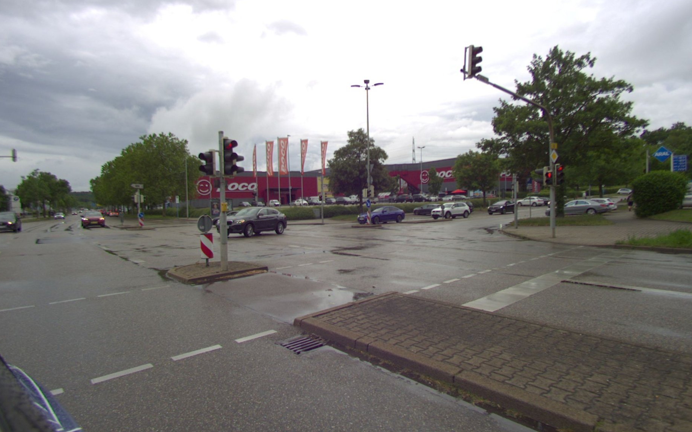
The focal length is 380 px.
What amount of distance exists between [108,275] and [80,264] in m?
3.22

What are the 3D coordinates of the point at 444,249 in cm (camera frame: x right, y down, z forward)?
(324, 106, 1246)

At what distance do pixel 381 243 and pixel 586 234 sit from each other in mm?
8576

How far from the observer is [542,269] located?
8263mm

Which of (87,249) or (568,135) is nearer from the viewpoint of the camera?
(87,249)

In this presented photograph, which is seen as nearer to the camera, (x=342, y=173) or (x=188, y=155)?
(x=342, y=173)

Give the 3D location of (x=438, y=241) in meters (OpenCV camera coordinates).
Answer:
(3.77, 1.02, 15.46)

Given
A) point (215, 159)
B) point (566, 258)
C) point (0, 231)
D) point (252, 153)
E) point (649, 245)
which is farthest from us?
point (252, 153)

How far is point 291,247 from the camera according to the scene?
13990mm

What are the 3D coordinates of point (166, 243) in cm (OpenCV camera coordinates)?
(-838, 122, 1740)

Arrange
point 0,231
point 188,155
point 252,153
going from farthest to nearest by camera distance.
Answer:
point 188,155
point 252,153
point 0,231

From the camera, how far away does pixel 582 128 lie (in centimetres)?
2406

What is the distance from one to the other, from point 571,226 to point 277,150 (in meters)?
31.0

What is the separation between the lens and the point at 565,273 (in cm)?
766

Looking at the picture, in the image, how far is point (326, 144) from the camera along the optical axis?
4506 centimetres

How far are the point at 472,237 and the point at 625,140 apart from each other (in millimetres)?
14182

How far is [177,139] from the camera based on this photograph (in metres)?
63.6

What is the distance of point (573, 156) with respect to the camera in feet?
79.4

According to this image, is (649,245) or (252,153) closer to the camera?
(649,245)

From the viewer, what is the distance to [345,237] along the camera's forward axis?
60.0ft

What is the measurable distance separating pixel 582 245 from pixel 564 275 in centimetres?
696

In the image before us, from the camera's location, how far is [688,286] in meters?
6.32

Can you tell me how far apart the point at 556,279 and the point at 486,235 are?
11.1 meters
